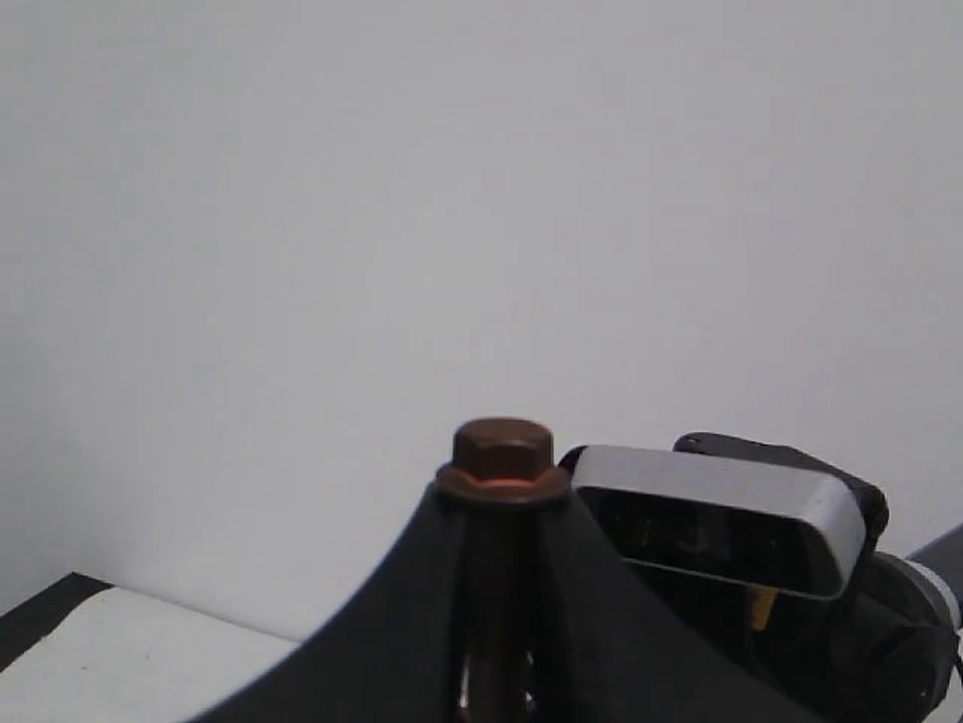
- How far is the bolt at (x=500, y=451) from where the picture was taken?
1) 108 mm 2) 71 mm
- 1
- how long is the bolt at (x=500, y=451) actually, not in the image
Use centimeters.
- 1.5 cm
